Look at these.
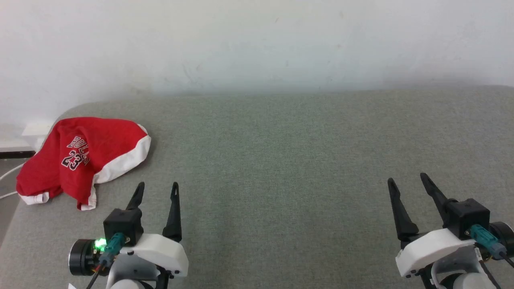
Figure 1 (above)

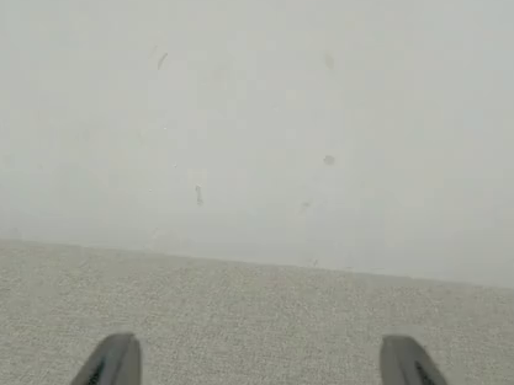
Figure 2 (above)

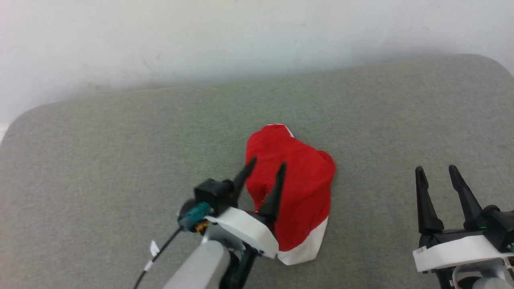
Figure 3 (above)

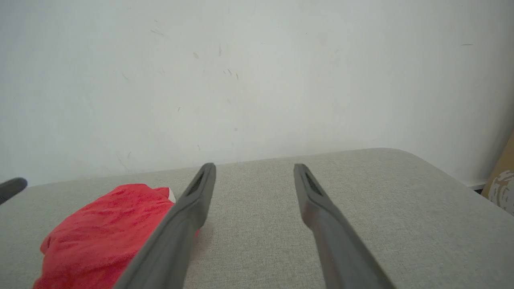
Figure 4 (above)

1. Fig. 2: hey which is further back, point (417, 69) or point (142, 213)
point (142, 213)
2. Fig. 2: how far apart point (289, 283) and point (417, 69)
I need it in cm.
21.7 centimeters
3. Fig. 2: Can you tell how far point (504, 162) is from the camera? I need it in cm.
54.7 centimeters
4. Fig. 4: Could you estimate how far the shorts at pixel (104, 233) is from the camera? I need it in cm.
21.7 centimeters
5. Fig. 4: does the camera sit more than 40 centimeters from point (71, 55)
yes
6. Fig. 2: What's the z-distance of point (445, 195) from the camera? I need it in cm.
56.9 centimeters
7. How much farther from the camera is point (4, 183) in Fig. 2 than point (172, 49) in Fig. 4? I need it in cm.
14.0 centimeters
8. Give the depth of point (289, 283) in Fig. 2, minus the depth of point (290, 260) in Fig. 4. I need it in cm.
20.8 centimeters
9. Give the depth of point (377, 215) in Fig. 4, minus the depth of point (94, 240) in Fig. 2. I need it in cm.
-36.2 centimeters
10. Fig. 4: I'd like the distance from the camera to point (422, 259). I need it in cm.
22.4 centimeters
